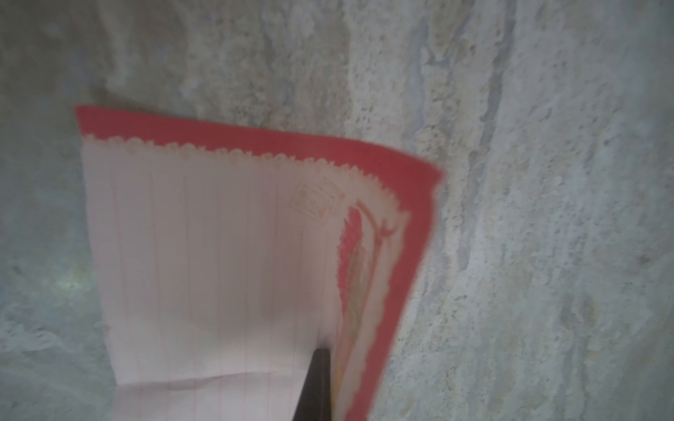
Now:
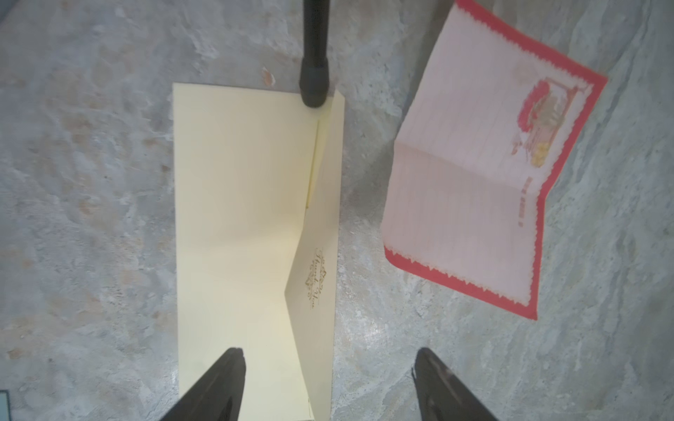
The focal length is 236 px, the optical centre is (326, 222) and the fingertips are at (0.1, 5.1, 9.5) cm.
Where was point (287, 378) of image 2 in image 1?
out of view
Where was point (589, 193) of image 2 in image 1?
[491, 272]
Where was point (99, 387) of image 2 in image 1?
out of view
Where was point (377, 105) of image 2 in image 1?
[1, 350]
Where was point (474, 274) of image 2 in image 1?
out of view
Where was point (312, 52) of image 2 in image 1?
out of view
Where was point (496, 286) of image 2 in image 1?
out of view
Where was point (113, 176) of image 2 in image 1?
out of view
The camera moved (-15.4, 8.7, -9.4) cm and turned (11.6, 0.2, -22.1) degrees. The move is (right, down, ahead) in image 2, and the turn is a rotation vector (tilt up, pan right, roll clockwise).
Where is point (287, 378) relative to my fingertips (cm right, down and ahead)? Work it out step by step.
Match in image 1: out of view, so can't triangulate
Depth ≈ 17.8 cm
Right of the camera ≈ -2.9 cm
Down from the camera ≈ 10.9 cm
From the fingertips = (right, down, depth) - fingertips = (-2.9, 10.9, 17.8) - (0.1, 5.1, 9.5) = (-3.0, 5.8, 8.3) cm
Would the fingertips close on that exact spot? no
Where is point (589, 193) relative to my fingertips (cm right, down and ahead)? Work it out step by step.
Match in image 1: (491, 272)
Lens distortion: small
With the camera's turn undone = (491, 272) rotated by (-11.6, -0.2, 22.1) degrees = (462, 390)
Disparity in y = 390 - 193 = 197 px
Pixels from centre = 390 - 222 = 168 px
Depth = (focal length · move down - pixels from centre · move ahead) / disparity = (236 · 8.7 - 168 · (-9.4)) / 197 = (2053.2 - (-1579.2)) / 197 = 3632.4 / 197 = 18.4 cm
Right of the camera = (x - centre x) · depth / focal length = (589 - 326) · 18.4 / 236 = 20.5 cm
Down from the camera = (y - centre y) · depth / focal length = (193 - 222) · 18.4 / 236 = -2.3 cm
From the fingertips = (right, down, depth) - fingertips = (20.5, -2.3, 18.4) - (0.1, 5.1, 9.5) = (20.4, -7.4, 8.9) cm
Would the fingertips close on that exact spot? no
